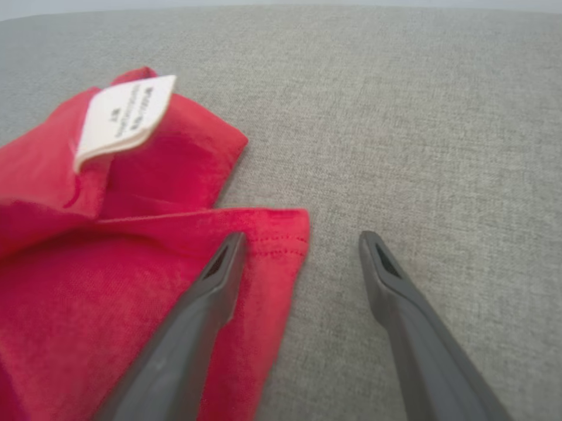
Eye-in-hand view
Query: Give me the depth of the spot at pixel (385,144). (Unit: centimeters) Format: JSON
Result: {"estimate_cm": 11.6}
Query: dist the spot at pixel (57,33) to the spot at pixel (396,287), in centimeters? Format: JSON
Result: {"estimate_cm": 32.9}
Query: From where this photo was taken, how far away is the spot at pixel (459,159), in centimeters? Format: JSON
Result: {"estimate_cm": 10.4}
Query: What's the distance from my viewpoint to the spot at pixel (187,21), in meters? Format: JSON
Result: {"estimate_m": 0.220}
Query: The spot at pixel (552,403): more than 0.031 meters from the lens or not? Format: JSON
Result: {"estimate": true}
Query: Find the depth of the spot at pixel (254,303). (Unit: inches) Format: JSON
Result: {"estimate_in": 3.7}
